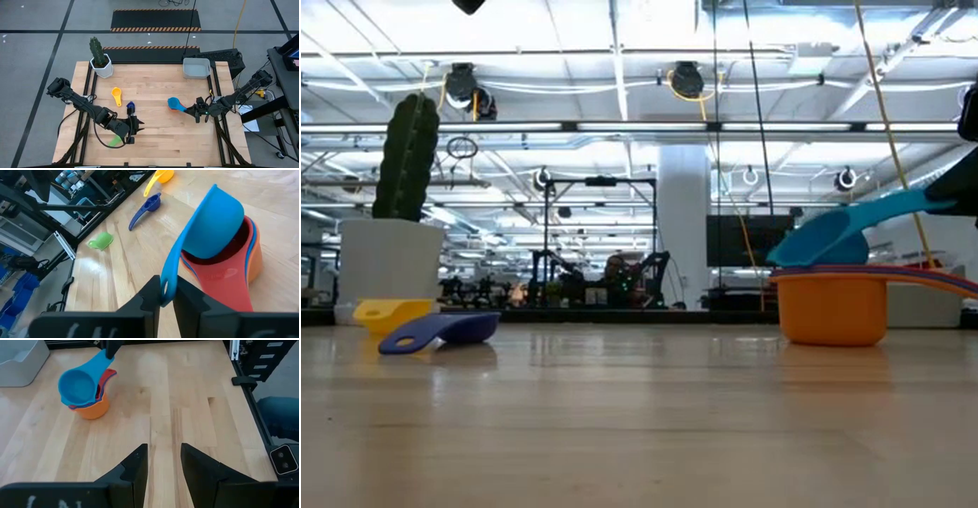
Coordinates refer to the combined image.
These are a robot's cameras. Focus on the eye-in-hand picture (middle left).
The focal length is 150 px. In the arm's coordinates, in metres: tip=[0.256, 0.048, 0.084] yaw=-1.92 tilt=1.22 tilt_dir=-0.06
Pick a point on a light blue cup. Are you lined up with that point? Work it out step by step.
Light blue cup: at (214, 225)
Going straight down, the gripper lands at: (216, 321)
Error right in the picture ≈ 0.045 m
Error up in the picture ≈ 0.034 m
Picture right, in the arm's axes = (cos(yaw), sin(yaw)) = (cos(-1.92), sin(-1.92)) = (-0.342, -0.940)
Picture up, in the arm's axes = (-sin(yaw), cos(yaw)) = (0.940, -0.342)
Move = error right × picture right + error up × picture up = 0.045 × (-0.342, -0.940) + 0.034 × (0.940, -0.342) = (0.017, -0.054) m
Goal = tip + move = (0.256, 0.048) + (0.017, -0.054) = (0.273, -0.006) m
Length of the move = √(0.017² + (-0.054)²) = 0.057 m
Lined up (within 0.02 m)? 0.057 ≥ 0.02, so no
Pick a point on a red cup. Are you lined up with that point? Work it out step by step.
Red cup: at (219, 279)
Going straight down, the gripper lands at: (216, 321)
Error right in the picture ≈ 0.028 m
Error up in the picture ≈ 0.012 m
Picture right, in the arm's axes = (cos(yaw), sin(yaw)) = (cos(-1.92), sin(-1.92)) = (-0.342, -0.940)
Picture up, in the arm's axes = (-sin(yaw), cos(yaw)) = (0.940, -0.342)
Move = error right × picture right + error up × picture up = 0.028 × (-0.342, -0.940) + 0.012 × (0.940, -0.342) = (0.002, -0.030) m
Goal = tip + move = (0.256, 0.048) + (0.002, -0.030) = (0.258, 0.018) m
Length of the move = √(0.002² + (-0.030)²) = 0.030 m
Lined up (within 0.02 m)? 0.030 ≥ 0.02, so no
